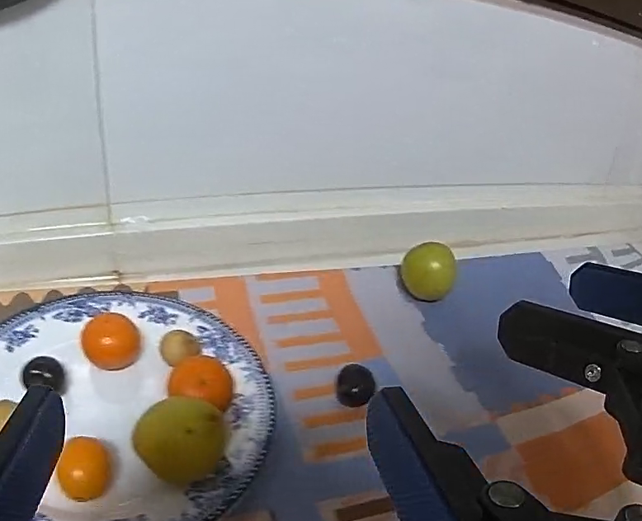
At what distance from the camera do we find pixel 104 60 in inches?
12.67

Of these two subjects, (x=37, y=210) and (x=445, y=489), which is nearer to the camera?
(x=445, y=489)

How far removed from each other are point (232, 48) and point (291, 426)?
0.887 feet

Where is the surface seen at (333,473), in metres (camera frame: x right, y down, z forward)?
(0.011, 0.125, 0.281)

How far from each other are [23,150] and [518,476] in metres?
0.424

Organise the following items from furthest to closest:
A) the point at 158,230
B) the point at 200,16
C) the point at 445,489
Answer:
1. the point at 158,230
2. the point at 200,16
3. the point at 445,489

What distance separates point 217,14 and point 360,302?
0.827 ft

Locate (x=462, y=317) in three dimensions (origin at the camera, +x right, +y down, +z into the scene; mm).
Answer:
(122, 48, 421)

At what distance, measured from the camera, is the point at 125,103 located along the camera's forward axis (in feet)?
1.136

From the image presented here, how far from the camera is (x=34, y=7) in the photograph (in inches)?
11.04

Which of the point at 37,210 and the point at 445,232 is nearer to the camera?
the point at 37,210

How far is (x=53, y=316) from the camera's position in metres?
0.338

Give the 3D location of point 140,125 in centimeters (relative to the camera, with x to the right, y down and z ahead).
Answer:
(-13.5, -10.4, 36.0)

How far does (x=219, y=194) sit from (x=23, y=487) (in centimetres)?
35.8

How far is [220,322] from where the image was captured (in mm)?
359

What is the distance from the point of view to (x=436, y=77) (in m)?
0.423

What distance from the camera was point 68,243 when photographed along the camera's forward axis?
0.377 metres

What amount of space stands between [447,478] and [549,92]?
1.627 ft

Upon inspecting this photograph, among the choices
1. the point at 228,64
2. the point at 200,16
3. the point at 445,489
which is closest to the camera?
the point at 445,489

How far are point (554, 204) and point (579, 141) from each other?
3.14 inches

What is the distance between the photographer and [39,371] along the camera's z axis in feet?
0.906

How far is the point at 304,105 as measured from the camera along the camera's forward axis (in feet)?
1.307

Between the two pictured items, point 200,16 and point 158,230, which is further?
point 158,230
